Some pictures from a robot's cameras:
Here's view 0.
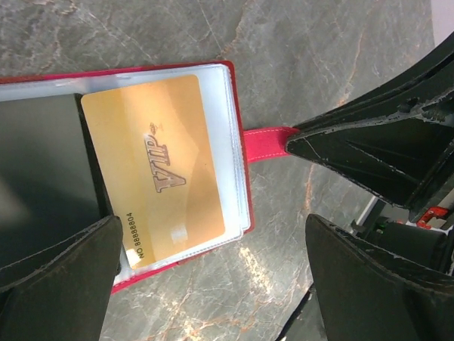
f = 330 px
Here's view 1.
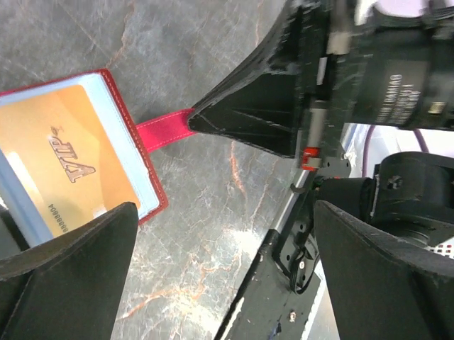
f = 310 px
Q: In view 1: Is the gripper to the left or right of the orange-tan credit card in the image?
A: right
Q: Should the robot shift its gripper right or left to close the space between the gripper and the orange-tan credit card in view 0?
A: left
